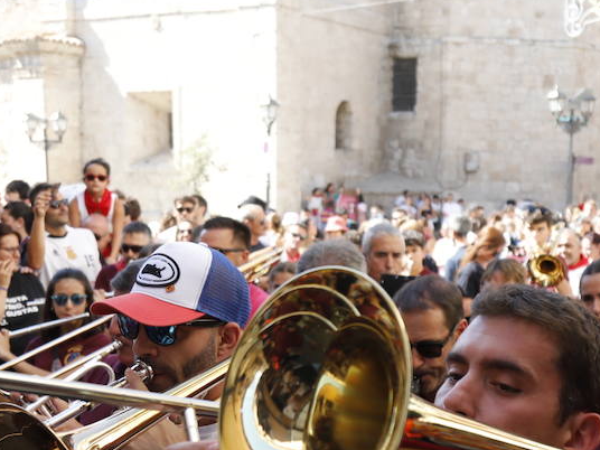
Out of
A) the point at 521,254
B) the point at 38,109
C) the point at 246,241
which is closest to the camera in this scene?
the point at 246,241

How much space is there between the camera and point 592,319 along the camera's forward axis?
183 cm

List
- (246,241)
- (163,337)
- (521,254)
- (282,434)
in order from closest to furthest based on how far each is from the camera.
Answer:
(282,434) < (163,337) < (246,241) < (521,254)

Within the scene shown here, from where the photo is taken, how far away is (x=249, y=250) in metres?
7.37

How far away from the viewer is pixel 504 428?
171 cm

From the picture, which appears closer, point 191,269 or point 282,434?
point 282,434

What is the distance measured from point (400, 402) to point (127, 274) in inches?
76.9

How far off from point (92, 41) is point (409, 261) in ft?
78.1

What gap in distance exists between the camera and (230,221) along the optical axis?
6977mm

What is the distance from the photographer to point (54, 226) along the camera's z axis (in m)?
8.26

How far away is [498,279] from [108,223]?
19.9 feet

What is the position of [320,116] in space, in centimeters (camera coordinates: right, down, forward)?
(67, -320, 2875)

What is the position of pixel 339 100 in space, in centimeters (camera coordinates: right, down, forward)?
(128, -383, 2967)

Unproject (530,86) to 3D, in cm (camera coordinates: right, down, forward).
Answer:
(746, -444, 3034)

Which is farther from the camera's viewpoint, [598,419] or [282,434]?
[598,419]

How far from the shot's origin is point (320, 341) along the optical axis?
1.55 meters

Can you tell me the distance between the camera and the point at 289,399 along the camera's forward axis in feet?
5.04

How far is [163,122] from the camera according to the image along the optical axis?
30.3 metres

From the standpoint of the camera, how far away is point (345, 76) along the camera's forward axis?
29.7m

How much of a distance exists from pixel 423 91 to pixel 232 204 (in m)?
7.72

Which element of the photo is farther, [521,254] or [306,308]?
[521,254]

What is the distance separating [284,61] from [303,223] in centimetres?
1678

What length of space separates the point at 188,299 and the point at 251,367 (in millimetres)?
1044
